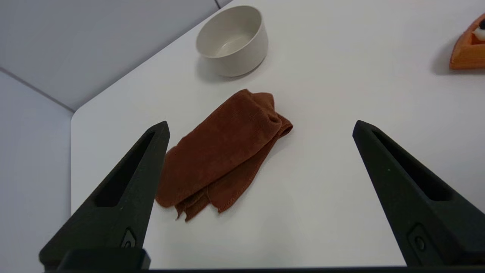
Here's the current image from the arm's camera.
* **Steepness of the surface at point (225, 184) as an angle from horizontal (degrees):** 6°
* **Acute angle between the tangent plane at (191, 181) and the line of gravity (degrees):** 37°
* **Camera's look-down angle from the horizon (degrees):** 53°
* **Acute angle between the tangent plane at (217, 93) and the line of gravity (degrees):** 90°
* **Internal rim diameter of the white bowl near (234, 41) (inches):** 4 in
